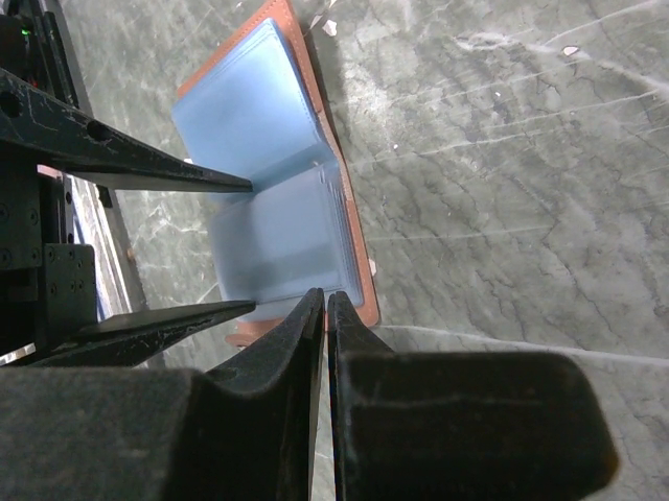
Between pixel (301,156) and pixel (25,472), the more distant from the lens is pixel (301,156).
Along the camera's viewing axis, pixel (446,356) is 1.4 inches out.
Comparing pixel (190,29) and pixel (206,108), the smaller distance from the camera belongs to pixel (206,108).
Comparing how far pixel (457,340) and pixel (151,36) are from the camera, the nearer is pixel (457,340).
